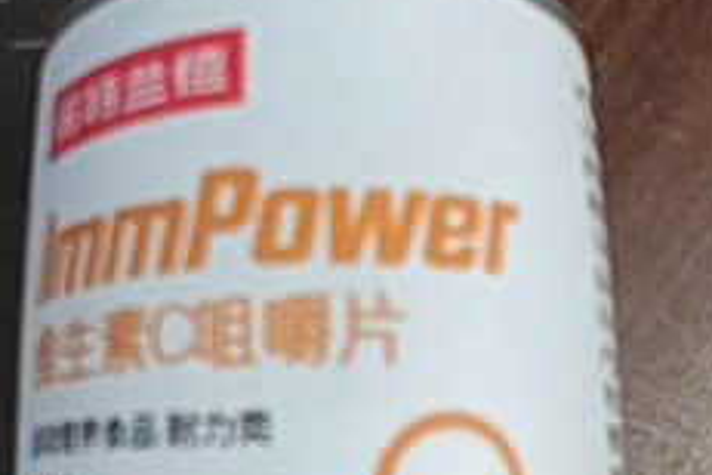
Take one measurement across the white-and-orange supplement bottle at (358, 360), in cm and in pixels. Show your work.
True span ≈ 4.5 cm
Edges: (23, 360), (614, 360)
Apparent span = 614 - 23 = 591 px
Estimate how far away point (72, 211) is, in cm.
7.7
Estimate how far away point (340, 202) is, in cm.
6.9
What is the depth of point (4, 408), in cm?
17.5
